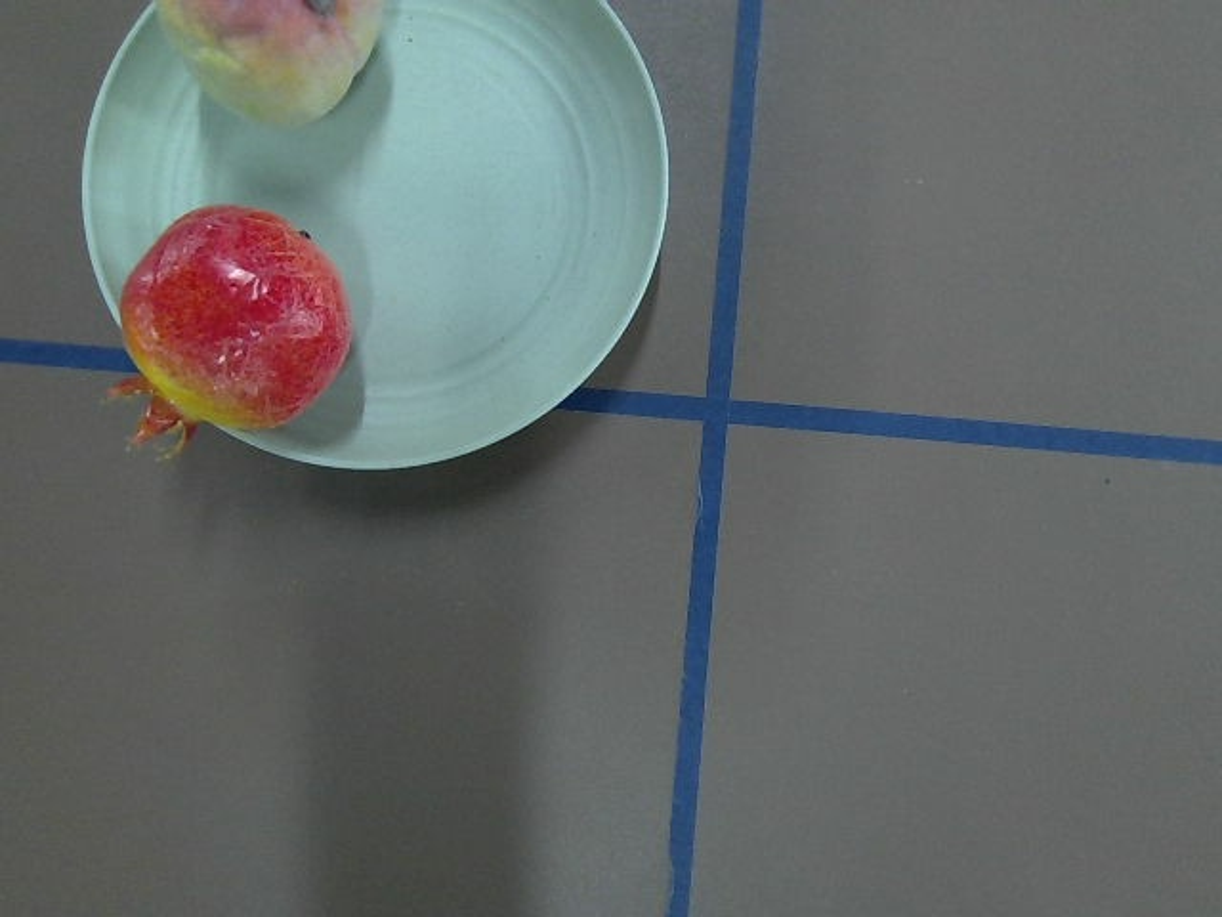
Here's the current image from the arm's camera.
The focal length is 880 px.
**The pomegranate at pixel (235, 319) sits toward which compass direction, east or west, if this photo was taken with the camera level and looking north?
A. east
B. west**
B

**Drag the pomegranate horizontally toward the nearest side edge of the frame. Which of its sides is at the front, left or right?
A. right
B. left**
B

